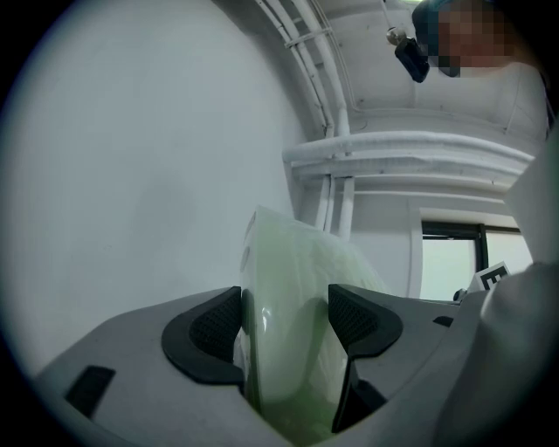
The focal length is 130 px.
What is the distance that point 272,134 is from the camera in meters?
0.903

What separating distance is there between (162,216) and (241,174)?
0.460 meters

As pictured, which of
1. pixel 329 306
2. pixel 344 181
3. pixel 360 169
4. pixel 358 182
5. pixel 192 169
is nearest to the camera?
pixel 329 306

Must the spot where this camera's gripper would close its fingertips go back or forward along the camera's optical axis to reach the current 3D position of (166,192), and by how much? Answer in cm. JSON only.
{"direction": "forward", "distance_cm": 29.6}

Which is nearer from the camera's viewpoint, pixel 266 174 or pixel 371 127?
pixel 266 174

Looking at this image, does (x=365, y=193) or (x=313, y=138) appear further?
(x=313, y=138)

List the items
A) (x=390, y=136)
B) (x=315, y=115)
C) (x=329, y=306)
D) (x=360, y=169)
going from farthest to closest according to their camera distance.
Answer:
1. (x=315, y=115)
2. (x=360, y=169)
3. (x=390, y=136)
4. (x=329, y=306)

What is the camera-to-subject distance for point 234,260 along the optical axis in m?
0.709

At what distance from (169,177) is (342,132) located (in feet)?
3.733

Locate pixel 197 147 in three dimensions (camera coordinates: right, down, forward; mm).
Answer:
(-371, -339, 482)

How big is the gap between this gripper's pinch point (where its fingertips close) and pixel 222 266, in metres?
0.644

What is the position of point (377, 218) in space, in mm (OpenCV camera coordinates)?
(828, -37, 987)

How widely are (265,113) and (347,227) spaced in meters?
1.032

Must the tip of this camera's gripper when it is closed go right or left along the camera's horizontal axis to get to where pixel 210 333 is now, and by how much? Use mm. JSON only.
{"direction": "left", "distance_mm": 43}

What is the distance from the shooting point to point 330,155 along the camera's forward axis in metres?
1.025

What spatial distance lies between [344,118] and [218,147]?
1.085 metres

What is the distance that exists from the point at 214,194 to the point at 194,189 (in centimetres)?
10.2

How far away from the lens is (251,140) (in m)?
0.739

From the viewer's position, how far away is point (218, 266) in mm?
622

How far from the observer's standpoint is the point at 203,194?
1.771 ft

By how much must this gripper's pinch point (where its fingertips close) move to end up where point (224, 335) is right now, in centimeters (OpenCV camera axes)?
(-4.1, 1.3, -5.0)

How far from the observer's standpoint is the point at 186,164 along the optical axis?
17.99 inches

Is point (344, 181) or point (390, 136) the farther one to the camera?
point (344, 181)

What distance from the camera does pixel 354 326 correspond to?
0.182ft

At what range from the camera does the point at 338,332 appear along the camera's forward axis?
0.069 metres

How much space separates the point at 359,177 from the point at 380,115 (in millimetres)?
1045

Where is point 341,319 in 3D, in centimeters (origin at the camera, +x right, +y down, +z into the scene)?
(3.8, 6.0, 6.7)
